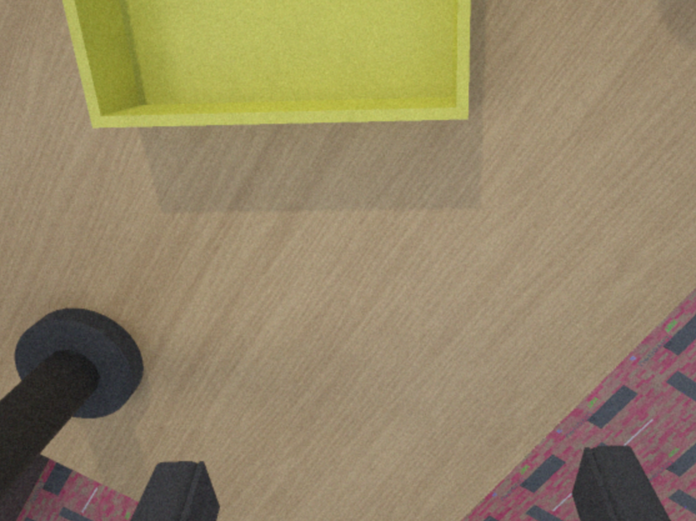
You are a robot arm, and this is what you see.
Compared with the jaws, the tray @ [268, 29] is off to the left.
The gap from the gripper tips to the spot at [120, 105] is around 30 cm.
Relative to my fingers, the spot at [675, 221] is on my right.
Depth-wise, along the approach, the tray @ [268, 29] lies in front of the fingers by 28 cm.
